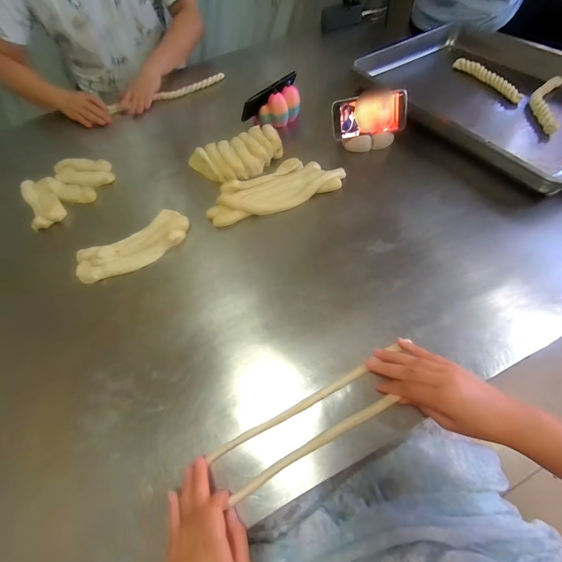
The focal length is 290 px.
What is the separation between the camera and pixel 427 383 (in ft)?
1.09

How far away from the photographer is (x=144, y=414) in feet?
1.26

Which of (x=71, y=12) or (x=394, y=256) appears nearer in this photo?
(x=394, y=256)

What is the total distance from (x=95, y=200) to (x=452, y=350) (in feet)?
2.46

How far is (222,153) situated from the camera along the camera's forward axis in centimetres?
62.1

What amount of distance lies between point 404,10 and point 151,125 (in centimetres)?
139.2

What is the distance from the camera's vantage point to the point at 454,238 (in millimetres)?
510

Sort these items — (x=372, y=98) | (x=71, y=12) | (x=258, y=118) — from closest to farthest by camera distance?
1. (x=372, y=98)
2. (x=258, y=118)
3. (x=71, y=12)

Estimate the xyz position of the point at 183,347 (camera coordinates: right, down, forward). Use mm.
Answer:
(-148, 100, 435)

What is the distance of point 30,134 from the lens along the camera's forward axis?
3.736 feet

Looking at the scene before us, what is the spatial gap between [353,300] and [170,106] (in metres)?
0.83

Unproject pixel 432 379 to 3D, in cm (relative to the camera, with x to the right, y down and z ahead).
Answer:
(17.4, 11.4, 33.0)

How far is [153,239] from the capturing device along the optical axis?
53.4cm

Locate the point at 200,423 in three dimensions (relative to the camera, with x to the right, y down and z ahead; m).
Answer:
(-0.106, 0.187, 0.377)

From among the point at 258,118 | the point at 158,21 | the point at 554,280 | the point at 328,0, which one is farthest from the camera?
the point at 328,0

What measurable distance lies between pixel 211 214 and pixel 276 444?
409mm

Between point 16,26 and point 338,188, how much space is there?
1.03 metres

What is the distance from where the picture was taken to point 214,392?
1.290 ft

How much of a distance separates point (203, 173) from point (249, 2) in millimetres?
1229

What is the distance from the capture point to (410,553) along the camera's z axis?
357 mm

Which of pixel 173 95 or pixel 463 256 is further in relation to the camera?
pixel 173 95

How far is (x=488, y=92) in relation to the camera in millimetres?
724

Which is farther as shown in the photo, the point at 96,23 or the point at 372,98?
the point at 96,23
